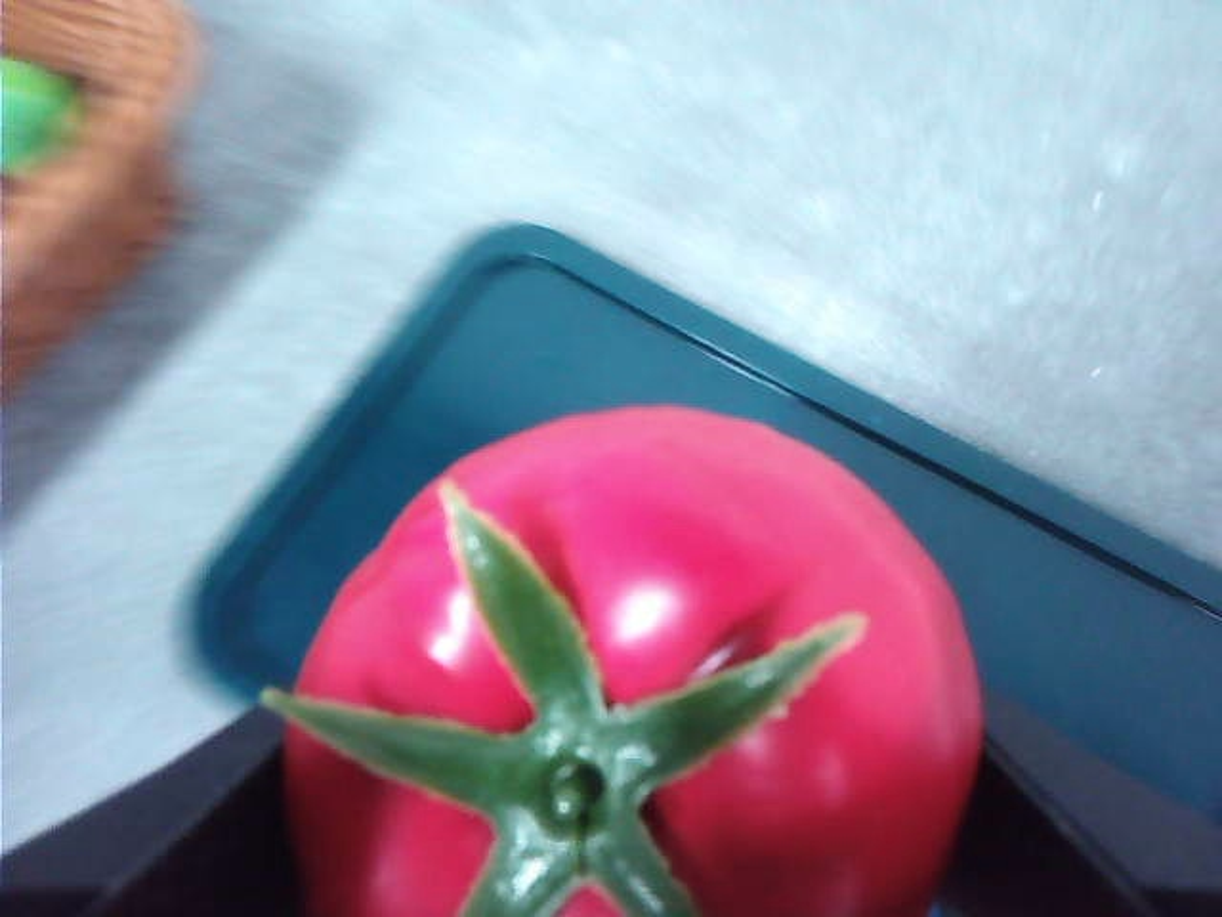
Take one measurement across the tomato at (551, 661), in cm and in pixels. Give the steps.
True size ≈ 6.9 cm
Edge pixels: (306, 661), (972, 661)
Size in pixels = 972 - 306 = 666 px
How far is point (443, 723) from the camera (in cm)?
7.6
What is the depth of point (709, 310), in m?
0.258
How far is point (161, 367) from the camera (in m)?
0.269
